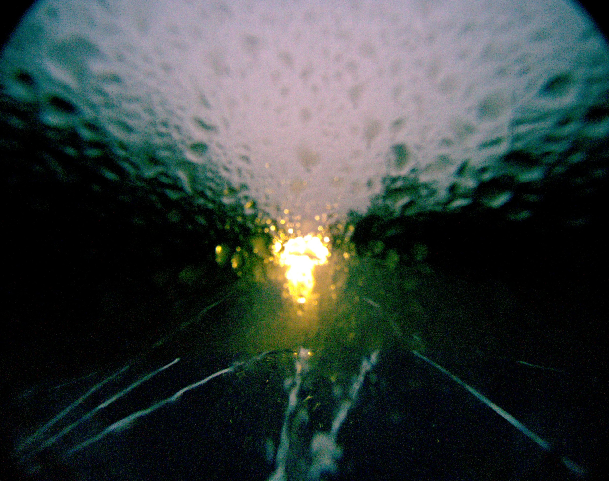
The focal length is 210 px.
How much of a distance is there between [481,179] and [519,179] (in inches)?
76.8

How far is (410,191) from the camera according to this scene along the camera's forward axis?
1280 inches

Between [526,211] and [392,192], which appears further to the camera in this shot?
[392,192]

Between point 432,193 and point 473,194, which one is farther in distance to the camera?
point 432,193

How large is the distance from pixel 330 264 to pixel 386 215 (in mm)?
18803

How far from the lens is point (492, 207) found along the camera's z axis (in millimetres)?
12432

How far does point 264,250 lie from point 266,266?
24396 millimetres

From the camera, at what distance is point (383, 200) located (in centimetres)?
3269

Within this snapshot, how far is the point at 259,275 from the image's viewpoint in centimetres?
1063

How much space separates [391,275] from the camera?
9.54 m

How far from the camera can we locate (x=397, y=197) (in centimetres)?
3134

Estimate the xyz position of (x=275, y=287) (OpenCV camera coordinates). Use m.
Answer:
(-1.10, 1.63, 7.77)

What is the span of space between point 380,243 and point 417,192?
976 cm

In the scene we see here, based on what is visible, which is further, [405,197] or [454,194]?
[405,197]

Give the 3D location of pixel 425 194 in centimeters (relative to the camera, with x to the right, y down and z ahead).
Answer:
(1763, -706, 3146)

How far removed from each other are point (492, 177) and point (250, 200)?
57.8 metres

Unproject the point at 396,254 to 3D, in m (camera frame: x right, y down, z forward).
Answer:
(8.41, 1.07, 19.78)

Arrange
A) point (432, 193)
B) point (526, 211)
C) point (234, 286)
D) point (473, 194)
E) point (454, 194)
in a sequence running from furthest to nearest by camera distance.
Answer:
1. point (432, 193)
2. point (454, 194)
3. point (473, 194)
4. point (526, 211)
5. point (234, 286)

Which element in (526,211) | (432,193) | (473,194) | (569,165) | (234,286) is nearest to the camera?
(234,286)

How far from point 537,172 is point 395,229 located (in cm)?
1520

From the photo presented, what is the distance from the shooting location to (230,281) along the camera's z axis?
912 cm

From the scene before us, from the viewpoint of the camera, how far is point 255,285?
27.0ft

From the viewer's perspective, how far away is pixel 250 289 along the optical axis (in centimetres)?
771
